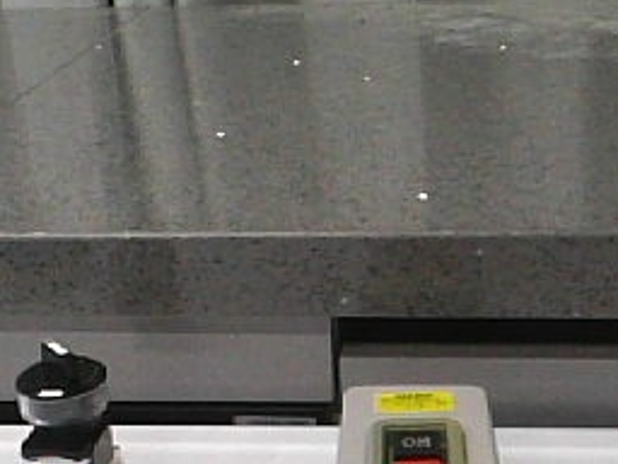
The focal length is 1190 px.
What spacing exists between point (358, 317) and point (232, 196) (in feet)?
0.271

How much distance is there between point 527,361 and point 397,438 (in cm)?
12.4

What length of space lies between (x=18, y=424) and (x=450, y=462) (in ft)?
0.808

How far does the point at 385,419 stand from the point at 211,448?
11.4 centimetres

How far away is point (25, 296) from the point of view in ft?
1.717

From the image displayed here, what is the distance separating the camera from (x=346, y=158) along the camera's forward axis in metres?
0.619

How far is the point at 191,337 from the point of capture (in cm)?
54.2

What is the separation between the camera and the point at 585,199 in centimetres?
53.7

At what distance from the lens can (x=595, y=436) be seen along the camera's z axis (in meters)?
0.524

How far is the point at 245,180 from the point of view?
1.927ft

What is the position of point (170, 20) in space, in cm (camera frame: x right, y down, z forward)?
(-12.0, -18.2, 103.0)

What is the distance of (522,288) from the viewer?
0.501 m

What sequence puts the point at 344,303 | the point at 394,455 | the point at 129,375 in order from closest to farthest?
the point at 394,455
the point at 344,303
the point at 129,375

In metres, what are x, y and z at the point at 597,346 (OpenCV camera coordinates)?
(0.127, 0.051, 0.526)

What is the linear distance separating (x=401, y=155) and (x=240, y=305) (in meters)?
0.144

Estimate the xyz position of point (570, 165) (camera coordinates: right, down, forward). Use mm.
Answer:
(129, -32, 587)

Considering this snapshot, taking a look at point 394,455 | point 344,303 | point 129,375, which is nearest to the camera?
point 394,455

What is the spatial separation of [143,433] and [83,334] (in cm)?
5.3

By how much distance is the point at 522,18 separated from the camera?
981 mm

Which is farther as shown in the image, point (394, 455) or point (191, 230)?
point (191, 230)

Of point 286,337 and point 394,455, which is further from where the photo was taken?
point 286,337

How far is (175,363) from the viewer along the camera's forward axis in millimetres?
549
